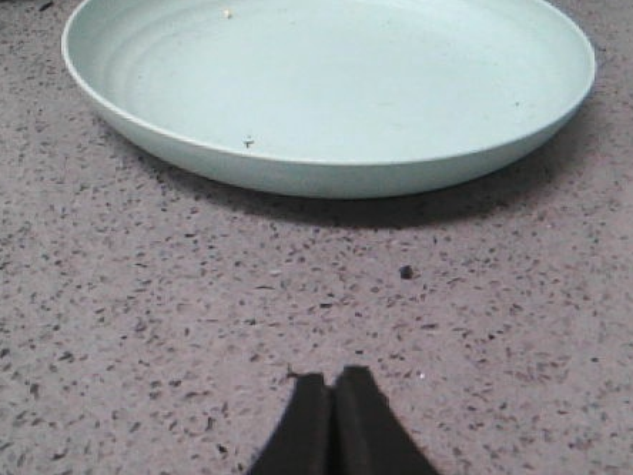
1. Please determine how far apart point x=575, y=124 and point x=230, y=33 are. I need it in meters. Answer in JSON.
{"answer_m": 0.157}
2. Point to a pale green plate, then give the depth in meters. Answer in JSON.
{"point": [328, 54], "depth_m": 0.310}
